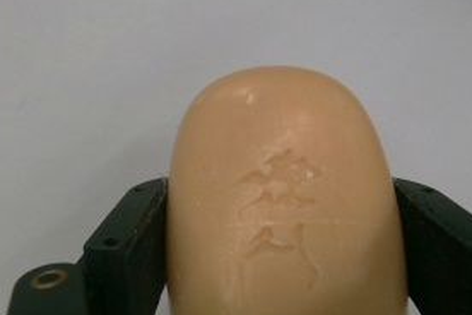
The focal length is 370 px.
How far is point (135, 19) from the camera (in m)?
0.21
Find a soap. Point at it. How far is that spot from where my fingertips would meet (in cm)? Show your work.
Where the fingertips would meet: pixel (273, 204), depth ≈ 11.2 cm
Soap: pixel (286, 264), depth ≈ 7.2 cm
Forward = object depth - fingertip depth = 7.2 - 11.2 = -4.0 cm
Right of the fingertips ≈ -0.1 cm
Down from the fingertips ≈ 0.9 cm
Distance = sqrt(forward^2 + right^2 + down^2) = sqrt((-4.0)^2 + (-0.1)^2 + 0.9^2) = 4.1 cm
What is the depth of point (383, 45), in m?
0.20
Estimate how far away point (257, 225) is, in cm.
7.4
